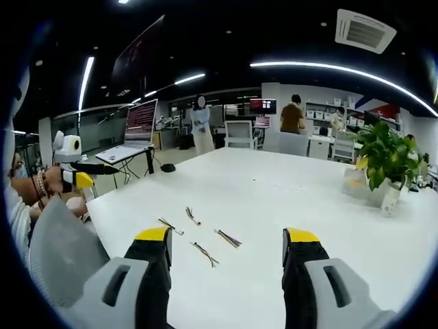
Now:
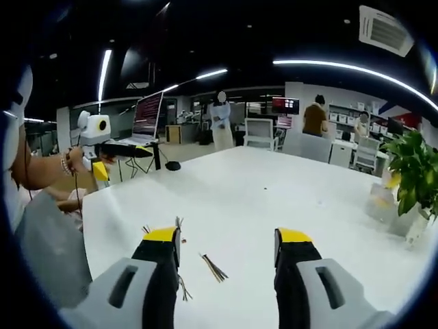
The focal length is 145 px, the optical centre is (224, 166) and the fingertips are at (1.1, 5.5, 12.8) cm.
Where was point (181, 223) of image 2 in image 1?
[191, 212]
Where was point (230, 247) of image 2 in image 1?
[237, 224]
